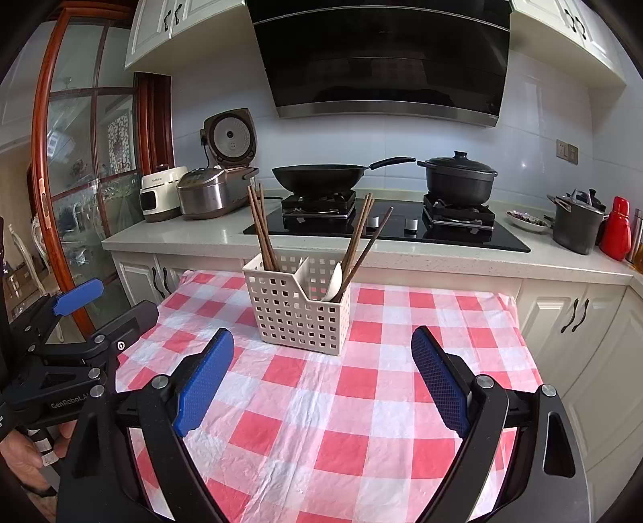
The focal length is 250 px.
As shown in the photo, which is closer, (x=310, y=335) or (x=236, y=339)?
(x=310, y=335)

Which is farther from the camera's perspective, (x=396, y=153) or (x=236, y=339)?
(x=396, y=153)

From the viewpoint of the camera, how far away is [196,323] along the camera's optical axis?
18.20 inches

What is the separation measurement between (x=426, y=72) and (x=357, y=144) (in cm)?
44.1

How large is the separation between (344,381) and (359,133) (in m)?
0.959

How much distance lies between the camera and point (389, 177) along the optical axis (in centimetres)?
100.5

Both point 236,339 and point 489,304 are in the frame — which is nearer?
point 236,339

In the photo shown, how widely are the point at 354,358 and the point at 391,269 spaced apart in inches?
9.47

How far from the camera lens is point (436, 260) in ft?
1.623

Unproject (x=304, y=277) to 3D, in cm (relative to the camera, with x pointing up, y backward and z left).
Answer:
(-1.8, -38.9, 3.0)

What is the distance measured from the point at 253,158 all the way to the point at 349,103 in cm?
48.6

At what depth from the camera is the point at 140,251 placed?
0.719 metres

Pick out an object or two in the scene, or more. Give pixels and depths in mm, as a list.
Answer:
- red-and-white checked tablecloth (362,402): 300 mm
- cream perforated utensil basket (297,312): 359 mm
- white spoon (334,284): 346 mm

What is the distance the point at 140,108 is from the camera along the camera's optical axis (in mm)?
904

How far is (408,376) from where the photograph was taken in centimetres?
33.2

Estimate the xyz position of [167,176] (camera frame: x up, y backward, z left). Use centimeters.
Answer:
(38.9, -87.3, 67.6)

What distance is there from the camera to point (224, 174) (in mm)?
816

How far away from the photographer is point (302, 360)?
0.378 meters
